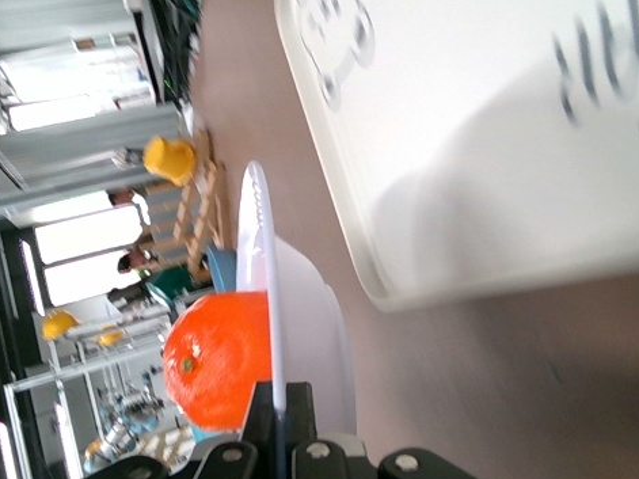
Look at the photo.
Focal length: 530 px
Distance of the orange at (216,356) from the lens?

approx. 0.220 meters

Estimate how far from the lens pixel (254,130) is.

approx. 0.663 meters

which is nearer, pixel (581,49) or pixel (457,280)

pixel (581,49)

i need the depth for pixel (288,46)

approx. 0.429 meters

